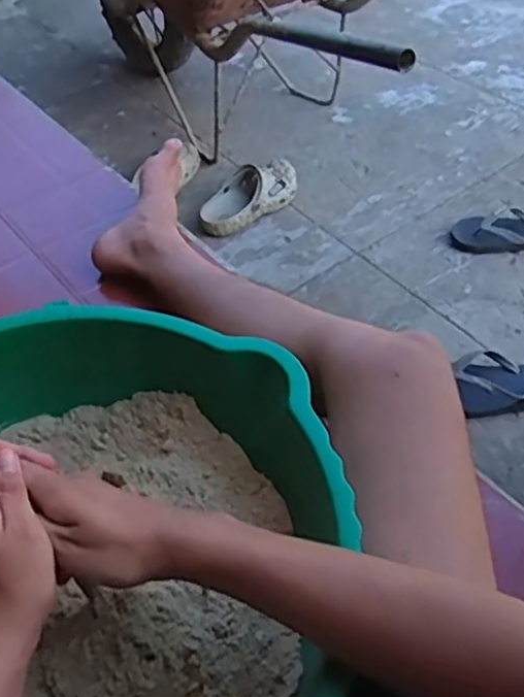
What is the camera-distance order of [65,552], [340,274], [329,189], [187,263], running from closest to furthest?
[65,552] → [187,263] → [340,274] → [329,189]

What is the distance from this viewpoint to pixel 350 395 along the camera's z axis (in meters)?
0.621

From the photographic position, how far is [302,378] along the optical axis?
0.599m

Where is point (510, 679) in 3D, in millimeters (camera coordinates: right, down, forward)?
(131, 175, 379)

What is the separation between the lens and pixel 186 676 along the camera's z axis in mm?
535

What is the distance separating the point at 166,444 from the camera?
2.196ft

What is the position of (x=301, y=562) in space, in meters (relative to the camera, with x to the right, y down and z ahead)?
(0.024, 0.132, 0.438)

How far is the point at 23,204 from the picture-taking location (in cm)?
111.5

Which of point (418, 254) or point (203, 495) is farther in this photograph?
point (418, 254)

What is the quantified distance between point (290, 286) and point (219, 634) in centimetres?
91.4

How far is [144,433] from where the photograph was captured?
683mm

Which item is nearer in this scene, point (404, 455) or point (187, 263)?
point (404, 455)

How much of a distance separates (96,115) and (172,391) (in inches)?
54.26

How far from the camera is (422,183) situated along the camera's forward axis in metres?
1.586

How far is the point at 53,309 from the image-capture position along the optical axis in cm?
65.4

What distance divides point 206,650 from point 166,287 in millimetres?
471

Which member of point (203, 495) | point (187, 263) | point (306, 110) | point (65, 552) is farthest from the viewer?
point (306, 110)

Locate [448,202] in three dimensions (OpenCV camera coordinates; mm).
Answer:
(418, -328, 1525)

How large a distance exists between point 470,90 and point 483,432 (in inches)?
46.01

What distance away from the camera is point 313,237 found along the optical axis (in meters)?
1.469

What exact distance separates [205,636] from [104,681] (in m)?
0.081

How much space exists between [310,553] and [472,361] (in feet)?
2.678
